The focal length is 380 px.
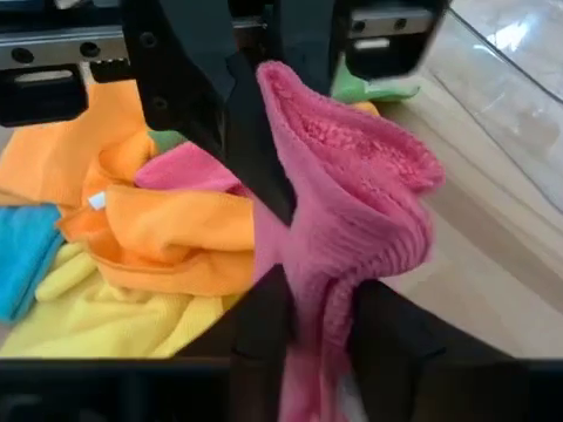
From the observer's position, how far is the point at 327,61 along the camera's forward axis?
0.12 meters

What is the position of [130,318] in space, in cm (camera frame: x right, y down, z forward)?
(-10.6, 7.6, 26.6)

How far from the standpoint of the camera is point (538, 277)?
24.7 centimetres

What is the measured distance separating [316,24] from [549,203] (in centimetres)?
23.8

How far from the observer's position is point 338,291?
90mm

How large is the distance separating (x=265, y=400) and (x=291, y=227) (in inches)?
1.87

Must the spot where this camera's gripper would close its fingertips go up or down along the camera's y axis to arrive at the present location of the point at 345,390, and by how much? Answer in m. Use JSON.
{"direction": "down", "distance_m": 0.026}

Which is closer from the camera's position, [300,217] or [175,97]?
[300,217]

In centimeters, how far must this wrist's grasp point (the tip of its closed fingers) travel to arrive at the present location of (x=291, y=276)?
1.5

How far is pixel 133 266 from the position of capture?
27.8cm

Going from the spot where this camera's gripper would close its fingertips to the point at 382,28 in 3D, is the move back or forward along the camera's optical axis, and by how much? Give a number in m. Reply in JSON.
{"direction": "forward", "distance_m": 0.051}

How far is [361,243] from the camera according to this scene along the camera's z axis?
8.7 cm

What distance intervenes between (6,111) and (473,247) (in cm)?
27.8

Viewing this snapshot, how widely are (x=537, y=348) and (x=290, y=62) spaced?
0.746ft

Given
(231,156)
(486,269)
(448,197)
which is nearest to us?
(231,156)

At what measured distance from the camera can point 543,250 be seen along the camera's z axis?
254 mm

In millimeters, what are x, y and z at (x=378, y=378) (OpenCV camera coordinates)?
(20, 35, 78)

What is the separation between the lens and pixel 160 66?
126 millimetres

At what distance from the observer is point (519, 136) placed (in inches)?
11.88

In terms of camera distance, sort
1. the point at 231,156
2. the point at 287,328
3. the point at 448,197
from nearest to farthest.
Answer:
the point at 287,328
the point at 231,156
the point at 448,197

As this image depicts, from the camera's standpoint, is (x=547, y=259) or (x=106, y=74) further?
(x=547, y=259)

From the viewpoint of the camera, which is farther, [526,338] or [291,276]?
[526,338]

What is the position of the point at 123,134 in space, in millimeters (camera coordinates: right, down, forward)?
(-151, -74, 362)

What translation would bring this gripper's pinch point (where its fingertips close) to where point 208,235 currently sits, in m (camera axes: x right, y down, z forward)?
(-0.060, -0.003, 0.149)

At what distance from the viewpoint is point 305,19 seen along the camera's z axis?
12.4 centimetres

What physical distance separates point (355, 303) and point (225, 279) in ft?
0.60

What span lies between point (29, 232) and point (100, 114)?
130 mm
